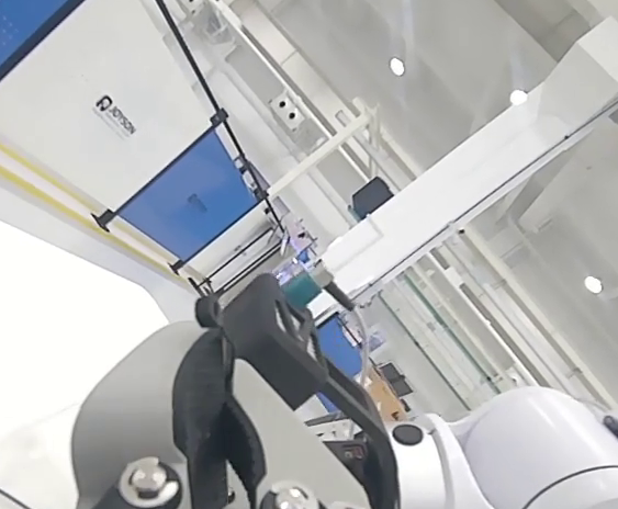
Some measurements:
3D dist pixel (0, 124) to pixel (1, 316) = 250 cm
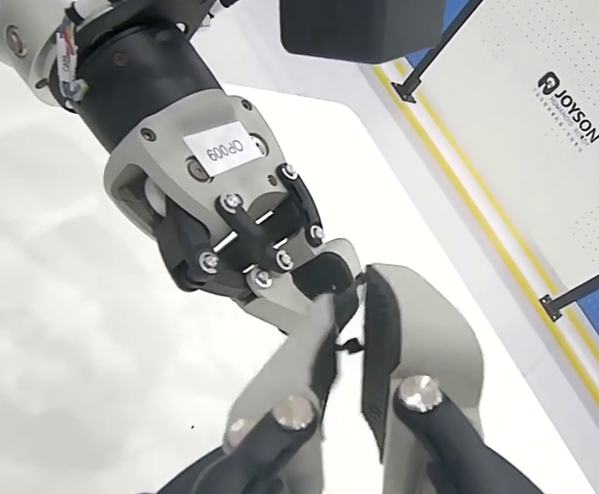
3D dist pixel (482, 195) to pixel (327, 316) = 183 cm
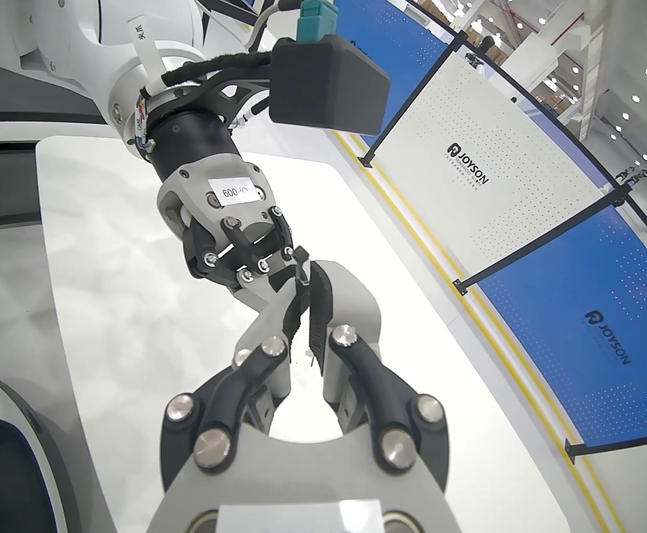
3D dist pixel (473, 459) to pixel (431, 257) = 150 cm
